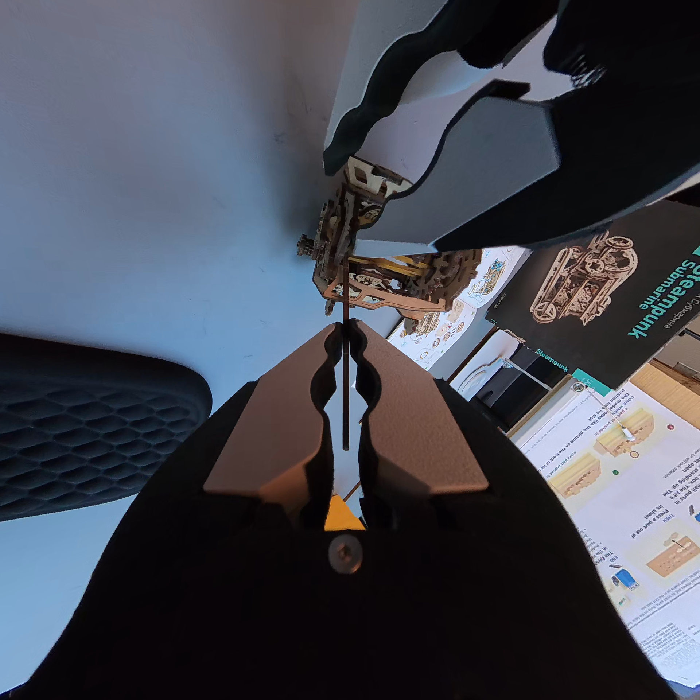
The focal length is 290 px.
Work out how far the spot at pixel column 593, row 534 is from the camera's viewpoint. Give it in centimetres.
40.5 centimetres
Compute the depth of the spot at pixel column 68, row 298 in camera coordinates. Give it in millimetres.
145 millimetres
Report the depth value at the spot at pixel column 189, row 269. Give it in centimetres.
16.8 centimetres
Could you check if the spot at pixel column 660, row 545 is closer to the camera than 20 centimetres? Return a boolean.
False
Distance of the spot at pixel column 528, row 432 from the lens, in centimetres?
41.9 centimetres
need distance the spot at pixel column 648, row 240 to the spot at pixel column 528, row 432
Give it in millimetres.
266 millimetres
